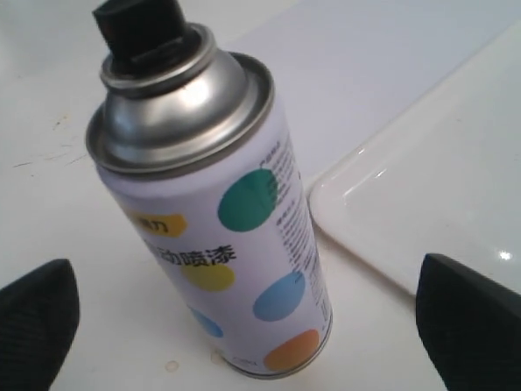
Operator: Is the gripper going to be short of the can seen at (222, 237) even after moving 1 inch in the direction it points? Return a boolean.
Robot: false
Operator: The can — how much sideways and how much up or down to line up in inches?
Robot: Needs 0.3 inches to the left and 0.7 inches up to point at the can.
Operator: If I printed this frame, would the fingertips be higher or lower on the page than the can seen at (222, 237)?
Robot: The fingertips are lower in the frame.
